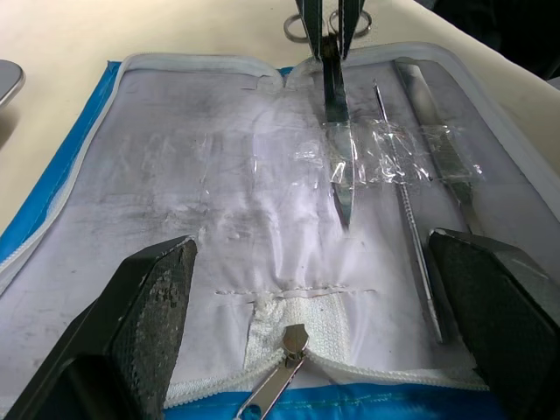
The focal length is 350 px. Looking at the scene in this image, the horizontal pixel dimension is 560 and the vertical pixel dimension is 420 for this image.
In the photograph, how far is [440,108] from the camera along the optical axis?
0.14 metres

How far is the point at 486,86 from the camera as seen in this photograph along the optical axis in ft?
0.51

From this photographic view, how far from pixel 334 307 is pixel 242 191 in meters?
0.05

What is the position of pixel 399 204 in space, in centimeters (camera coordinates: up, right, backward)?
(0.2, 3.8, -11.0)

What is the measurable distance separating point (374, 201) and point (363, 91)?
6.9 centimetres

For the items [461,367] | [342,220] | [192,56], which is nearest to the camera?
[461,367]

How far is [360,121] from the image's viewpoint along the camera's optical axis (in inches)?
5.51

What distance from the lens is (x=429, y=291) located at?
0.09 m

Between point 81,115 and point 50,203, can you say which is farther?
point 81,115

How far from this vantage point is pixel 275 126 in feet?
0.47

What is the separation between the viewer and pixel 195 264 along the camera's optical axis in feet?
0.34

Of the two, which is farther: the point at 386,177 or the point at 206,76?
the point at 206,76

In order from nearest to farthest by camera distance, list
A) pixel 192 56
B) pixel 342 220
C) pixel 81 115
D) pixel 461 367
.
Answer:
pixel 461 367 < pixel 342 220 < pixel 81 115 < pixel 192 56

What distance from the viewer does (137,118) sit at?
15.9 cm

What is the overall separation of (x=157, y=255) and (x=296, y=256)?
4.1 centimetres

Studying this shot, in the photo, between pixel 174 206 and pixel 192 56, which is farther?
pixel 192 56

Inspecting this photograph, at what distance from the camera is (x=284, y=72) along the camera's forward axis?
0.592ft

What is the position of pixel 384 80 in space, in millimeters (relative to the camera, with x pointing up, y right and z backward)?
(61, 49, -162)

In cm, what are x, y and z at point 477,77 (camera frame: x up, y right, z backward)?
(6.3, 9.4, -16.2)

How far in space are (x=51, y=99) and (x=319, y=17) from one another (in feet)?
0.51

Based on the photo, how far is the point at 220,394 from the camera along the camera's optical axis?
79 mm

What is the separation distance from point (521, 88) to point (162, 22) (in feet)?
0.81
